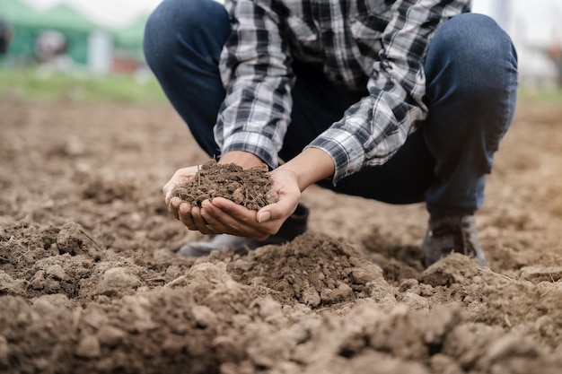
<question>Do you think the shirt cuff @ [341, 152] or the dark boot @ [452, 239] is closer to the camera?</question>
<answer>the shirt cuff</answer>
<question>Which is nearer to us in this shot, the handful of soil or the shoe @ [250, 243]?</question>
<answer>the handful of soil</answer>
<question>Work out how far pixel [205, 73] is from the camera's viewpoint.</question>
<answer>about 1.62 meters</answer>
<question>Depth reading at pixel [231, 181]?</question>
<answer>about 1.33 meters</answer>
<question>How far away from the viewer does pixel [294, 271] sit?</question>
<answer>about 1.41 meters</answer>
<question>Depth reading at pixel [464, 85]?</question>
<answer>about 1.47 meters</answer>
